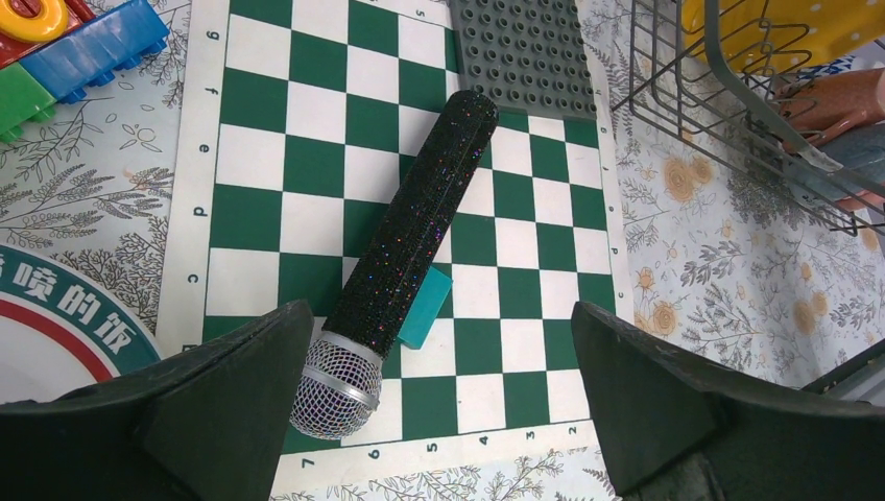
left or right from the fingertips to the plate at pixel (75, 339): Left.
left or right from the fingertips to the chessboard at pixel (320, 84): Left.
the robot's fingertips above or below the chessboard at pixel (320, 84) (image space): Below.
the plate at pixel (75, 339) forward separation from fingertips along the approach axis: 1 centimeter.
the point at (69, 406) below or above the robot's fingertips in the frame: Below.
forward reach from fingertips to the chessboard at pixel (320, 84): 19 centimeters.
